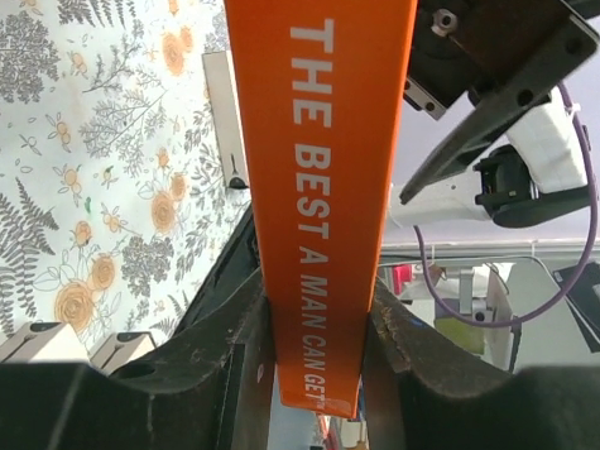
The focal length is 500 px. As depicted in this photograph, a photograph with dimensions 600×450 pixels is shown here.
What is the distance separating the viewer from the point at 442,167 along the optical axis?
25.0cm

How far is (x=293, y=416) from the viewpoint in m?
0.875

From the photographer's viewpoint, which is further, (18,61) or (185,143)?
(185,143)

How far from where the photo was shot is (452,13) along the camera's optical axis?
0.273 m

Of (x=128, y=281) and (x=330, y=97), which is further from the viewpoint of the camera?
(x=128, y=281)

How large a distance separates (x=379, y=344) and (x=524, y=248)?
101.1cm

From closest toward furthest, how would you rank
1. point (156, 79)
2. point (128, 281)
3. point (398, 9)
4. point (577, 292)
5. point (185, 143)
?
point (398, 9)
point (128, 281)
point (156, 79)
point (185, 143)
point (577, 292)

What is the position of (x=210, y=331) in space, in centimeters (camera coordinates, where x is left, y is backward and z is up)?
(1.7, -9.5, -2.0)

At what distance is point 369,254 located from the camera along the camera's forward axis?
3.75 inches

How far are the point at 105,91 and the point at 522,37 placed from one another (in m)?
0.331

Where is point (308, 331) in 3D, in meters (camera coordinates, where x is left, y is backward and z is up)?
(-0.002, -0.121, -0.026)

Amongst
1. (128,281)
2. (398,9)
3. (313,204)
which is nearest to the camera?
(398,9)

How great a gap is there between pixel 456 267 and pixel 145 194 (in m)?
0.778

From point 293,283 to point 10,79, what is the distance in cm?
31.6

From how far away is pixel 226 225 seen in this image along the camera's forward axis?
64.5cm

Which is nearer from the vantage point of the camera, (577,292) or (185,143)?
(185,143)

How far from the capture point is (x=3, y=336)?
321mm

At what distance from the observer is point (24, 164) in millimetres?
342

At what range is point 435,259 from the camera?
104.3 cm

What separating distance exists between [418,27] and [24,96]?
26.6cm

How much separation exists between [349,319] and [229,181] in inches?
21.39

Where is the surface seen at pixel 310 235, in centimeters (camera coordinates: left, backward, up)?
(-0.2, -9.4, -0.2)

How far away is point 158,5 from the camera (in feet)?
1.667
